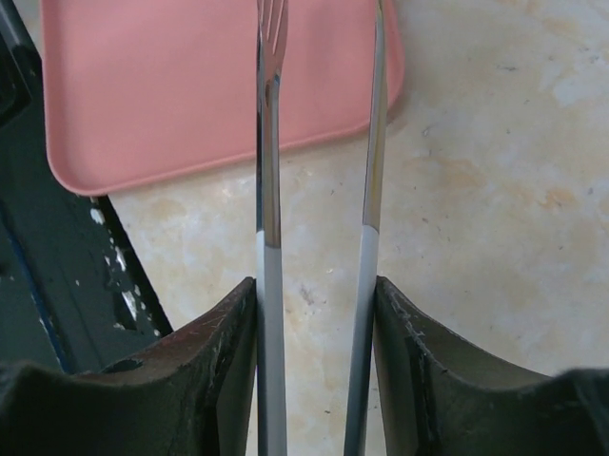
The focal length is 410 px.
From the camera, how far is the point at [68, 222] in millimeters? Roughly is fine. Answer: 265 mm.
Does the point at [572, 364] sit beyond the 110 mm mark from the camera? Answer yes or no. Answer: Yes.
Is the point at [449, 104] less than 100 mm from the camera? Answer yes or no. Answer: No.
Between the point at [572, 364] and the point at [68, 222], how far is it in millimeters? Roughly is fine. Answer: 291 mm.
